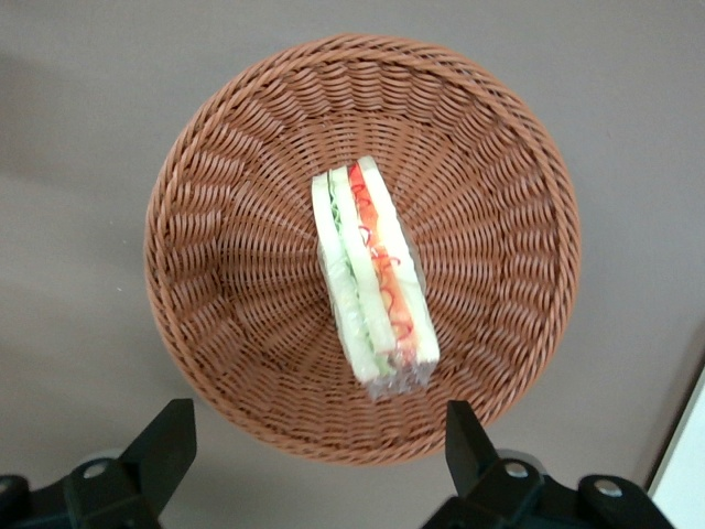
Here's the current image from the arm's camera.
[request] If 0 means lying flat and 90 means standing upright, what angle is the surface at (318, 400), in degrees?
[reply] 58 degrees.
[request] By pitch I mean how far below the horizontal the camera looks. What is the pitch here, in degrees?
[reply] 80 degrees.
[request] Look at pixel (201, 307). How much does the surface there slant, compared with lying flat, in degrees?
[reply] 62 degrees.
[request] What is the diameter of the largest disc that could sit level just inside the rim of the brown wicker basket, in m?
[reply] 0.272 m.
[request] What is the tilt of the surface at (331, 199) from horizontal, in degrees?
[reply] 43 degrees.
